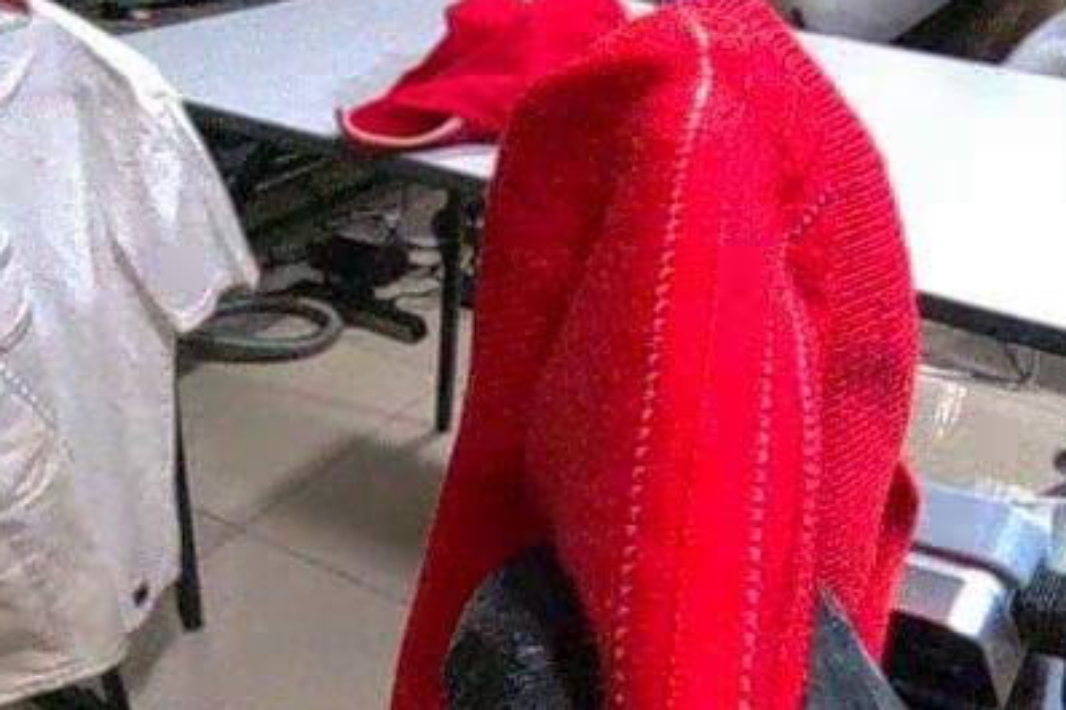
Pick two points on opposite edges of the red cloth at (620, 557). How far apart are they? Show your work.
Physical span ~ 4.7 cm
Edges: (437, 525), (891, 605)
Span in the image = sqrt((891 - 437)**2 + (605 - 525)**2) = 461 px
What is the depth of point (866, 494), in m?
0.093
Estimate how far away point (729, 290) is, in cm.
6.6
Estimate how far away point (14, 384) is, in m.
0.772
